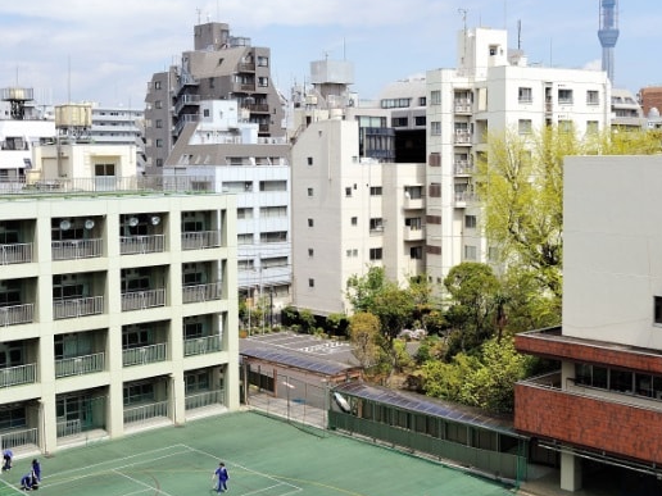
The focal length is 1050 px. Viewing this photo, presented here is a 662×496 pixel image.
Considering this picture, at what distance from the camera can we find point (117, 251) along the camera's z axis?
44.1 metres

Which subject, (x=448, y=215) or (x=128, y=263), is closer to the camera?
(x=128, y=263)

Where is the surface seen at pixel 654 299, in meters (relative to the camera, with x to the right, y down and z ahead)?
(10.51, 1.67, 34.11)

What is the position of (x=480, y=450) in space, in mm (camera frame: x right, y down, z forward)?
(5668, 7687, 39652)

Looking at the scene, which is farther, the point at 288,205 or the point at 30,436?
the point at 288,205

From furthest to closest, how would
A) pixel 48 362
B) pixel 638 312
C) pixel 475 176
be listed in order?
pixel 475 176 → pixel 48 362 → pixel 638 312

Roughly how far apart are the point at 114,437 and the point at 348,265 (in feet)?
102

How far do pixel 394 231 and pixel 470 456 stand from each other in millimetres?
34941

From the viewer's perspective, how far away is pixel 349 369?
49.8 metres

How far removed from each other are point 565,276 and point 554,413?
15.9 ft

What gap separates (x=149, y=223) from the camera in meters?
46.7

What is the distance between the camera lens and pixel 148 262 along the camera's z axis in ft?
148

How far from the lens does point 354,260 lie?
73.1m

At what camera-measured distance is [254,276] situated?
76.7 metres

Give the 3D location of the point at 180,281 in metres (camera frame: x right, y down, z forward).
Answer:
(-6.66, 1.47, 46.18)

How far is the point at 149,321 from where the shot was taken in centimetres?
4529

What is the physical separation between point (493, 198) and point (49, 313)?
2258 centimetres

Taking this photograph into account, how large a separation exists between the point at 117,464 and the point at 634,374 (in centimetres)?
1985

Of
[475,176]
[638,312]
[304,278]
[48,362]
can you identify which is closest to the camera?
[638,312]

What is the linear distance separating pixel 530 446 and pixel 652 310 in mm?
8608

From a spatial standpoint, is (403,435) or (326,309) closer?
(403,435)

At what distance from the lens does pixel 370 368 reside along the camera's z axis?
5326 centimetres

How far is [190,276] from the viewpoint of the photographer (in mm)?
48408
